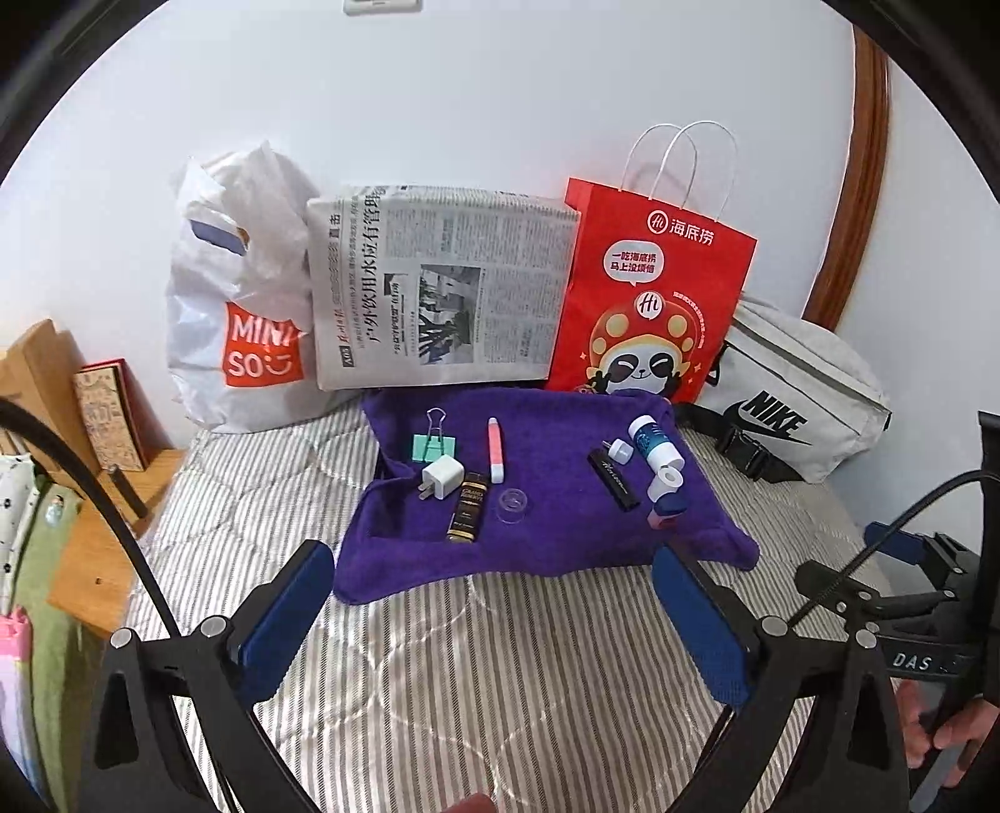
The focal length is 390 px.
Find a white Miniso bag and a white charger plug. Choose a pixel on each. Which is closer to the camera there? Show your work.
White Miniso bag: at (244, 326), depth ≈ 29.5 cm
White charger plug: at (440, 478), depth ≈ 33.2 cm
Depths: 29.5 < 33.2
Answer: white Miniso bag
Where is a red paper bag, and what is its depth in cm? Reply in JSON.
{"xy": [650, 300], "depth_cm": 39.4}
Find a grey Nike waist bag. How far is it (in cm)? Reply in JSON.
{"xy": [794, 400], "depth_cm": 39.6}
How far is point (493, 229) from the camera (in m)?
0.336
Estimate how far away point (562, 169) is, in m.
0.363
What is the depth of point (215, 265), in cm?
21.5
